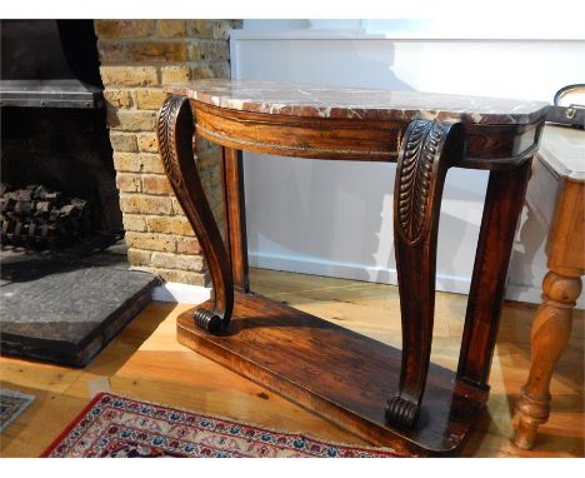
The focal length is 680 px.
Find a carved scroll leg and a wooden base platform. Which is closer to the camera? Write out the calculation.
Carved scroll leg: at (419, 253), depth ≈ 153.5 cm
Wooden base platform: at (335, 376), depth ≈ 194.8 cm
Depths: 153.5 < 194.8
Closer to the camera: carved scroll leg
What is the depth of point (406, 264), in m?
1.565
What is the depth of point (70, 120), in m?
2.641
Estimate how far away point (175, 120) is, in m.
1.855
